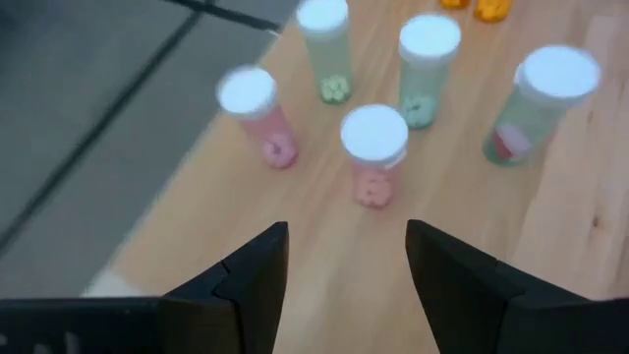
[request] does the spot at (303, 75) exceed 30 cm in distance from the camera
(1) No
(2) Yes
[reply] (1) No
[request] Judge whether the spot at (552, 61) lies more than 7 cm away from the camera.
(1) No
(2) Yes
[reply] (2) Yes
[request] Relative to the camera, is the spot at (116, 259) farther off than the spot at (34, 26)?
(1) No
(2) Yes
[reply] (1) No
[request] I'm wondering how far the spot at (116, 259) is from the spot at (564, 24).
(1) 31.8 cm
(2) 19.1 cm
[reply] (1) 31.8 cm
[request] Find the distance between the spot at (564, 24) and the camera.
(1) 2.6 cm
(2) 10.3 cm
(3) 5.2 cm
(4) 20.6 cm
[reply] (4) 20.6 cm
